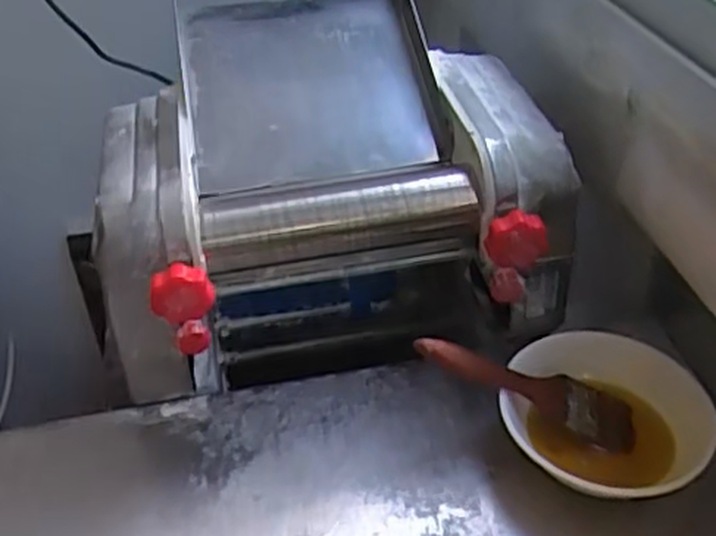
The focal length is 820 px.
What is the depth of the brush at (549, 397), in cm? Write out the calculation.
Opposite edges: (414, 342), (634, 434)
True size parallel to the image plane: about 18.2 cm
Size in the image = sqrt((634 - 414)^2 + (434 - 342)^2) = 238 px
Distance from the camera = focal length * true size / size in the image = 820 * 18.2 / 238 = 62.7 cm
